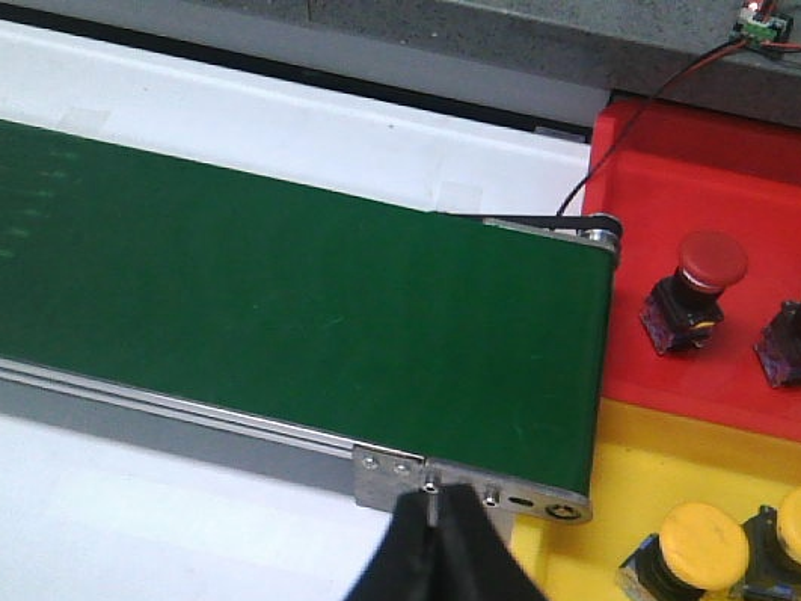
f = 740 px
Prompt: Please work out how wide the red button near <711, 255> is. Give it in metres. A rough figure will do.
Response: 0.04 m

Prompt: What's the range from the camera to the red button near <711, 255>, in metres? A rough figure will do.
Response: 0.41 m

